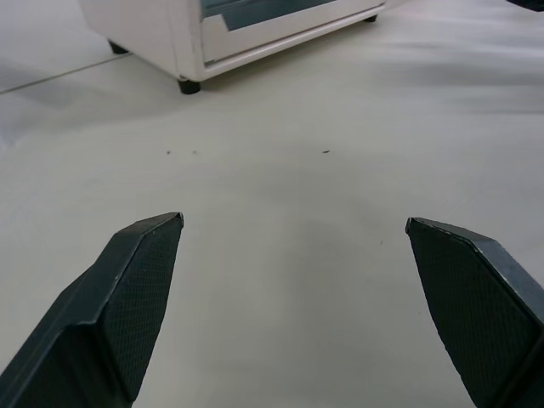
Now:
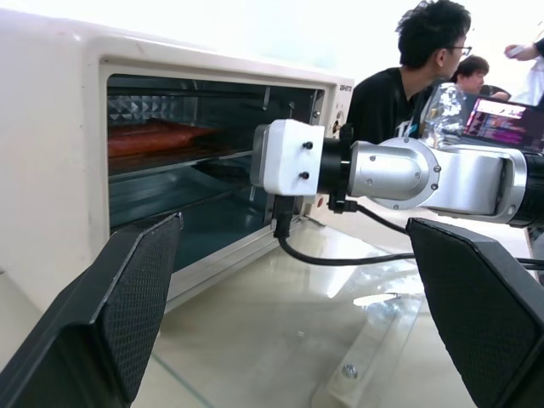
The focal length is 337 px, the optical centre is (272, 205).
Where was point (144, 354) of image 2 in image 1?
on the gripper
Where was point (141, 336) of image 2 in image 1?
on the gripper
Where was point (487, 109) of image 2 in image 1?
out of view
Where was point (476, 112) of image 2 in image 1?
out of view
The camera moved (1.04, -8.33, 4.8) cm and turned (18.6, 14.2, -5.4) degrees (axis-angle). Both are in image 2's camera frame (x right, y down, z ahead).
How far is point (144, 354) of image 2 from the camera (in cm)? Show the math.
Same point in image 1: it moves with the camera, so can't triangulate
Depth: about 7.2 cm
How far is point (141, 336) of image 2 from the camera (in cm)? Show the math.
Same point in image 1: it moves with the camera, so can't triangulate
Depth: about 7.1 cm
